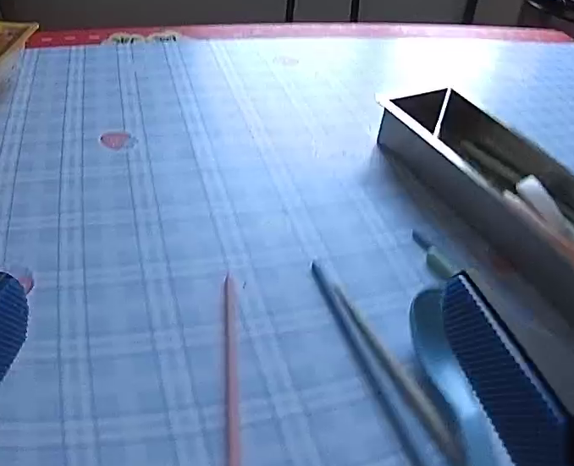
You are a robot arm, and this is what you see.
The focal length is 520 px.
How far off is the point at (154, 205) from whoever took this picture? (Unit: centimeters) 34.8 centimeters
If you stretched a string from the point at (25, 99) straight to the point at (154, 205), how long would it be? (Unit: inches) 7.4 inches
